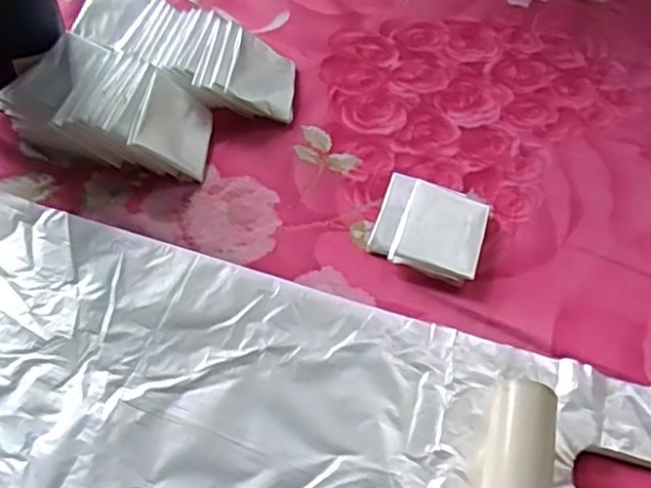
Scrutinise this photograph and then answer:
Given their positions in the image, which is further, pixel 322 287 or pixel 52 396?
pixel 322 287

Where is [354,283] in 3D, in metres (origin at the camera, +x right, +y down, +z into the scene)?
(0.022, 0.029, 0.478)

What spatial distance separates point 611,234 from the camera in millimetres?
513

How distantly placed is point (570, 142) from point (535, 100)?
0.064 meters

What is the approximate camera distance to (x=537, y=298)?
0.471 m

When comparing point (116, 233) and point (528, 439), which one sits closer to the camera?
point (528, 439)

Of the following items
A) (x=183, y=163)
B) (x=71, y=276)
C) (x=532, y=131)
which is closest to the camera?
(x=71, y=276)

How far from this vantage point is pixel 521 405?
0.382 metres

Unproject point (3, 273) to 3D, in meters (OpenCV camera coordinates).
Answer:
(-0.225, 0.021, 0.457)

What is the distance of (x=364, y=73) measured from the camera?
24.54 inches

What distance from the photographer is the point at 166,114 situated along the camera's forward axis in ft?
1.727

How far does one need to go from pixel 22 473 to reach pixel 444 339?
0.899ft

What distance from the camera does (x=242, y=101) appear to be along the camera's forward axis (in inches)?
21.78

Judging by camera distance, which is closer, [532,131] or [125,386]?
[125,386]

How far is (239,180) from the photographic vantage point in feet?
1.732

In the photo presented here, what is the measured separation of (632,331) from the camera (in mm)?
459

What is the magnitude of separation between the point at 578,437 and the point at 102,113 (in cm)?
41.9

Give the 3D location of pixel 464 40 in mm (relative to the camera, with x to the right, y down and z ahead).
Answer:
(146, -214, 668)

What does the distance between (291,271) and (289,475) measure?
152mm

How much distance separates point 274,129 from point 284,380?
0.245m

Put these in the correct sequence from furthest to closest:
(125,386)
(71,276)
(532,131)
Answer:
(532,131)
(71,276)
(125,386)

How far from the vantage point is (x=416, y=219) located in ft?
1.640

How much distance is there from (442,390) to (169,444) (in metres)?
0.176
